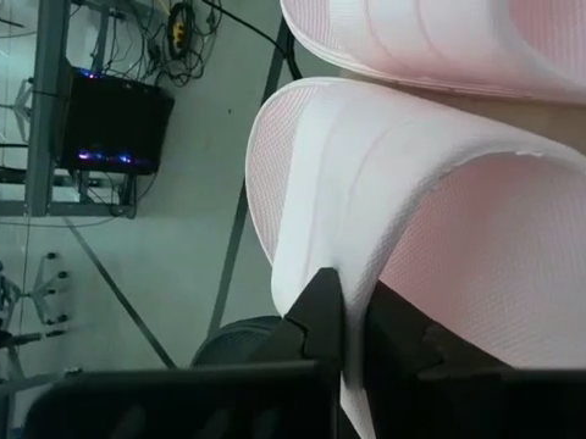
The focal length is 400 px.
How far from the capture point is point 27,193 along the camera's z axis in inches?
82.97

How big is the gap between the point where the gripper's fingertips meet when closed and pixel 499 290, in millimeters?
67

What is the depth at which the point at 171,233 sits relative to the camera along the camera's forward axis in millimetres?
2159

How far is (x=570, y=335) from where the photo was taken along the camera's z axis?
130 mm

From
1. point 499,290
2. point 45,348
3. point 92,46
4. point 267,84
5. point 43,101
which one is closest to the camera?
point 499,290

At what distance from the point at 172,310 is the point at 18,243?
299.2 centimetres

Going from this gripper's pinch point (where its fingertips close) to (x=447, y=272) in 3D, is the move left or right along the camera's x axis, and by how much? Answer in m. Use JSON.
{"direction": "right", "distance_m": 0.041}

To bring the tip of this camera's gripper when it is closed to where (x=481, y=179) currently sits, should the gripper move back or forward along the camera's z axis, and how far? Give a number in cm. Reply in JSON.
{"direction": "forward", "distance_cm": 2.5}

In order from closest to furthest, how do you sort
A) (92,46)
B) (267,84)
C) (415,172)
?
(415,172) → (267,84) → (92,46)

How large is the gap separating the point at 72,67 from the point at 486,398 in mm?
2219

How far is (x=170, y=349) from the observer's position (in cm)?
218.0

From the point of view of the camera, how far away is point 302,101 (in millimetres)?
163

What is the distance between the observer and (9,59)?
226.4 centimetres

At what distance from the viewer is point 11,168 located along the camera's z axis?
2.37 metres

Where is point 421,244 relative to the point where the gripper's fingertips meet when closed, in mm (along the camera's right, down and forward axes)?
(31, -11, 36)

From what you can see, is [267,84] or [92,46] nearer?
[267,84]

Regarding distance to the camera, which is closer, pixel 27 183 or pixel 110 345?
pixel 27 183

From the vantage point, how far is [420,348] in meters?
0.06

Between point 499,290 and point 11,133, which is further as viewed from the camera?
point 11,133

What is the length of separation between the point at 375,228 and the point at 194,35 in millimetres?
2155

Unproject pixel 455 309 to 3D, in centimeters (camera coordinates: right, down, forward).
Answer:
(6.1, 3.4, 14.4)

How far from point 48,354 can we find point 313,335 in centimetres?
454.2

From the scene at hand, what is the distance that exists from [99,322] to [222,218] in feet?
5.69

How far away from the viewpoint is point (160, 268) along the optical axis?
7.402ft

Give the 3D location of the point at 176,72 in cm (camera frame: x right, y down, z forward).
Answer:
(-60.7, -77.1, 211.1)

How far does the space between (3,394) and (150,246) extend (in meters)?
1.58

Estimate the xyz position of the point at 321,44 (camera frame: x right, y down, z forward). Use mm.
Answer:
(11, -68, 154)
